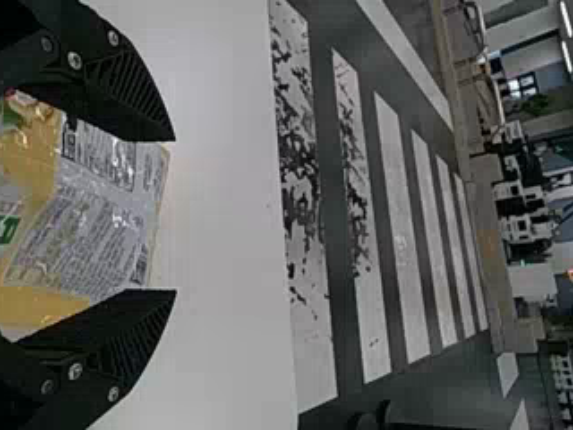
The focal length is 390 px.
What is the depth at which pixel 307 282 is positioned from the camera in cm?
195.1

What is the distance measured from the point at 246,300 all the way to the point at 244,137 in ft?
0.729

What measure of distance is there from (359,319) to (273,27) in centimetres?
175.9

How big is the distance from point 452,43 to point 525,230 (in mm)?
4064

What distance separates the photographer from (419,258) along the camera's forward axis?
3.483m

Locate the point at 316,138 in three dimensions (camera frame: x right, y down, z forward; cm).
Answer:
(17.9, -45.6, 232.3)

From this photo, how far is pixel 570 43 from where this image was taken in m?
11.093

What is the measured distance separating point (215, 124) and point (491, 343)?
606.1 cm

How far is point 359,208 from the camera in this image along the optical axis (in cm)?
263.0

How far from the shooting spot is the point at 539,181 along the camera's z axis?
8490 mm

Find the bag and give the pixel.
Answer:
(70,215)

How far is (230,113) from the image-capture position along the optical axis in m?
0.531

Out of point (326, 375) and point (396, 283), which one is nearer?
point (326, 375)

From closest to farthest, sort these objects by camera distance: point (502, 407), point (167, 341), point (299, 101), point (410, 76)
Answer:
1. point (167, 341)
2. point (299, 101)
3. point (410, 76)
4. point (502, 407)

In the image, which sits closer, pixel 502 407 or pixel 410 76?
pixel 410 76

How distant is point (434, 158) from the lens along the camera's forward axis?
4.661 meters

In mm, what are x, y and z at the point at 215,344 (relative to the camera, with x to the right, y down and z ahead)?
(-78, 144, 434)

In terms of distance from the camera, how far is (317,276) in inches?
80.49
